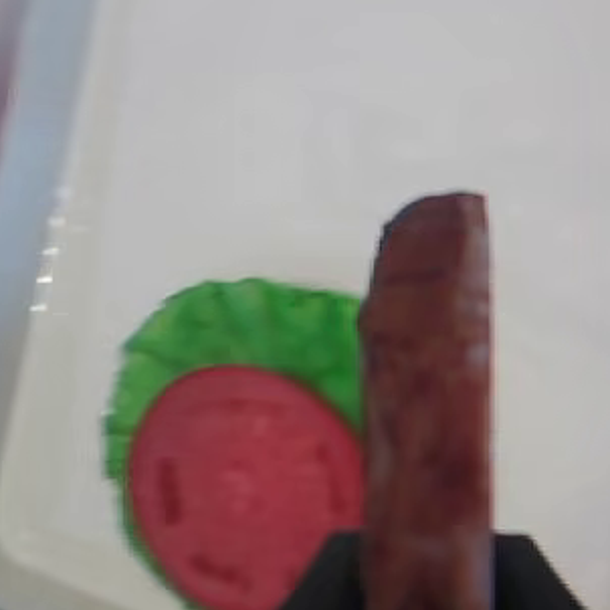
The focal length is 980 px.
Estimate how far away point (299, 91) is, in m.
0.331
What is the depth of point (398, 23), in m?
0.321
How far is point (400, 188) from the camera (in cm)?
32.2
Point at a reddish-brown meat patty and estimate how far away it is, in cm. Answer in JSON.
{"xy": [431, 409], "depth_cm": 9.3}
